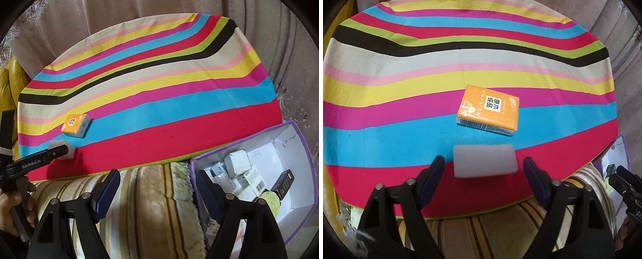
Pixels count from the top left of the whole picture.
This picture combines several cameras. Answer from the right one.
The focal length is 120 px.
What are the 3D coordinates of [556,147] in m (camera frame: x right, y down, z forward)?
(0.114, 0.035, 0.169)

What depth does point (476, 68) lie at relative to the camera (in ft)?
0.70

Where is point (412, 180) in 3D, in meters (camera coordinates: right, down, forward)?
(-0.050, 0.039, 0.070)

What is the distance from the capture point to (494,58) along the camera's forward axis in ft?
0.78

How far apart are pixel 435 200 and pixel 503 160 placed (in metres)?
0.09

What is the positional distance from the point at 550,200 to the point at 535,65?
28.6 cm

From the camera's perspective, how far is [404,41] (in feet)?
0.67

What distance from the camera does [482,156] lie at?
10.3cm

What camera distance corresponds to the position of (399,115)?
150 mm

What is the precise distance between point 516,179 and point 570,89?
0.856 feet

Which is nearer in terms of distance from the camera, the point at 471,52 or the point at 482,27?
the point at 471,52

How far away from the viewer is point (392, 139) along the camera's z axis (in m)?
0.13

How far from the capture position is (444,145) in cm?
14.5

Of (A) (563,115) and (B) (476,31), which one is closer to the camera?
(A) (563,115)

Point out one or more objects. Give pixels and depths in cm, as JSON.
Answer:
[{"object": "orange tissue pack", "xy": [489, 112], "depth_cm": 14.2}, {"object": "striped cloth", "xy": [402, 123], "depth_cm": 14.6}, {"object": "white foam block", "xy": [484, 160], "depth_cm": 10.2}]

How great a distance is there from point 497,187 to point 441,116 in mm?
117

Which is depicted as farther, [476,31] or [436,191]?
[476,31]

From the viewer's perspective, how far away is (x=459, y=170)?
9.5cm
